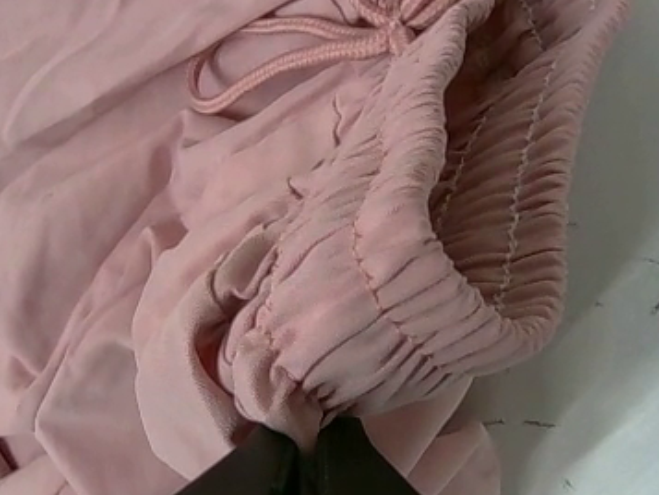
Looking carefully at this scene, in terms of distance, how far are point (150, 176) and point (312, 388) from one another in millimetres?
167

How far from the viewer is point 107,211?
0.280 meters

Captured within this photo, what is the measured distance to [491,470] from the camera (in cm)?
26.0

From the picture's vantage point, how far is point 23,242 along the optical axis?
0.293 meters

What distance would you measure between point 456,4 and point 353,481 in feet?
0.434

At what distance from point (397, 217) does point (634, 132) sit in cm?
11.7

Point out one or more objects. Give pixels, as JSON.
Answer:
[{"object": "pink string", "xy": [390, 36]}]

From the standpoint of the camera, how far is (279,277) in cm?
13.3

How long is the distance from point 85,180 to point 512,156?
0.172m

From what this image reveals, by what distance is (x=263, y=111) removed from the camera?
0.766ft

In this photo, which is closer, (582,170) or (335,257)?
(335,257)

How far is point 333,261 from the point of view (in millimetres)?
127

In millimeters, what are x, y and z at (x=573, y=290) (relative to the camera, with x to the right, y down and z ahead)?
(80, 14, 235)

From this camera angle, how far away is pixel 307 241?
0.134 metres

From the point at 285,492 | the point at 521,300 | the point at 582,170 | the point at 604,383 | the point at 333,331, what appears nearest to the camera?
the point at 285,492

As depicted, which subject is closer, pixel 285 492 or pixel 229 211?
pixel 285 492

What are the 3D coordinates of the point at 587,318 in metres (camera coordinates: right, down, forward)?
(0.086, 0.024, 0.236)

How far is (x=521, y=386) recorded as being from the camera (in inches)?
10.17
